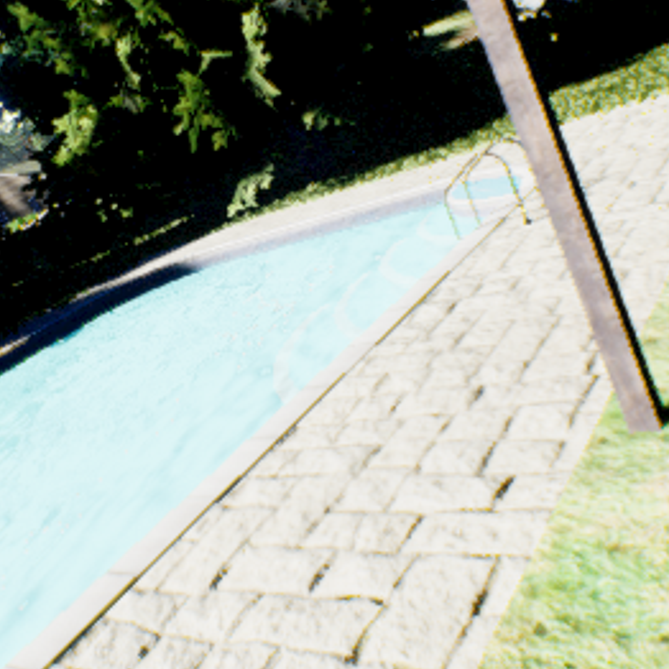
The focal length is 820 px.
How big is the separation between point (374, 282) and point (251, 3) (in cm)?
808

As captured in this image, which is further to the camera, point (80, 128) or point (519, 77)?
point (80, 128)

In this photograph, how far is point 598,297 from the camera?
4.61 m

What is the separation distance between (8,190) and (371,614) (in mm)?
69942

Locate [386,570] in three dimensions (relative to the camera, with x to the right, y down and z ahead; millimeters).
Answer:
(213, 1152, 4402)

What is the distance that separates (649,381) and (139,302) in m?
14.7

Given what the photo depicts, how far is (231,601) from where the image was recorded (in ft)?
15.1

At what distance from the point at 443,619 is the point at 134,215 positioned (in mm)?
22236

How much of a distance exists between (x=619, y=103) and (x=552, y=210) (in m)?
12.3

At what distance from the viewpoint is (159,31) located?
1977 centimetres

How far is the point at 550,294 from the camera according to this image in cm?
737

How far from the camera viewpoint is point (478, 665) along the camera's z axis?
11.8ft

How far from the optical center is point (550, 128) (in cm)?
433

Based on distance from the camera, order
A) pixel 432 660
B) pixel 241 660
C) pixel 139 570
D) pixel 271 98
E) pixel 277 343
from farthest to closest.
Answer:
pixel 271 98 > pixel 277 343 > pixel 139 570 > pixel 241 660 > pixel 432 660

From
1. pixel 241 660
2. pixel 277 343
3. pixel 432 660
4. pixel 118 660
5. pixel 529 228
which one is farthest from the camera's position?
pixel 277 343

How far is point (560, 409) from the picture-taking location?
17.7 ft

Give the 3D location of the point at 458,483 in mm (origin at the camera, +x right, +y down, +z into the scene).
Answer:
(644, 805, 4964)

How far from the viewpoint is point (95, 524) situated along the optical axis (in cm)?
1224

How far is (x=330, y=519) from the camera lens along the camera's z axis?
5066 millimetres

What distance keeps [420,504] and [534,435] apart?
83 cm

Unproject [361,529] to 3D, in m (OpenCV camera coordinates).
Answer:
(0.10, 1.06, 4.84)

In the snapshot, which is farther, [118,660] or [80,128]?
[80,128]

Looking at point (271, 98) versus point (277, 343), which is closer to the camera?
point (277, 343)
